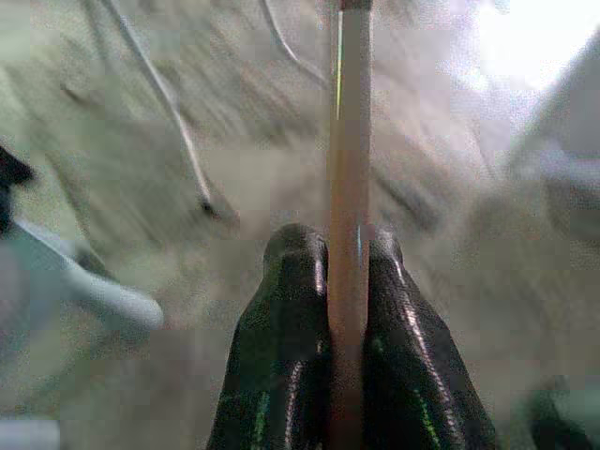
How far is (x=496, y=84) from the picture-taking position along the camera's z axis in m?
1.098

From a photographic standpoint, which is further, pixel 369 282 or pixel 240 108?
pixel 240 108

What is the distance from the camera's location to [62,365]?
75.4 centimetres

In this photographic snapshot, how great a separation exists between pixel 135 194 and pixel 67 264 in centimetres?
39.3

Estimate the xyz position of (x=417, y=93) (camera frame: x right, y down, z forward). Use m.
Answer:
(0.324, -0.371, 1.074)

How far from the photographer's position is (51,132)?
0.970 m

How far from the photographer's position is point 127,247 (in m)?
0.835

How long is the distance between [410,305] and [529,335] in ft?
2.988

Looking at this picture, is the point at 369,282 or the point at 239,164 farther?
the point at 239,164

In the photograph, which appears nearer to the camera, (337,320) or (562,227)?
(337,320)

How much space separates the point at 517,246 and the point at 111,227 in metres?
0.925

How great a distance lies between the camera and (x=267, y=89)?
106.3 cm

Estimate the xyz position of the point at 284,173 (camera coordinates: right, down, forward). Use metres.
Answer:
(-0.045, -0.123, 0.925)

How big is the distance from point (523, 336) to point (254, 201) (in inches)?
25.96

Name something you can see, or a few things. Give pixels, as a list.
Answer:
- hanger (350, 187)

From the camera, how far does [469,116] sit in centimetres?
103.2

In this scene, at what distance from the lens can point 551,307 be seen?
831 mm

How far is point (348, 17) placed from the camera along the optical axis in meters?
0.073
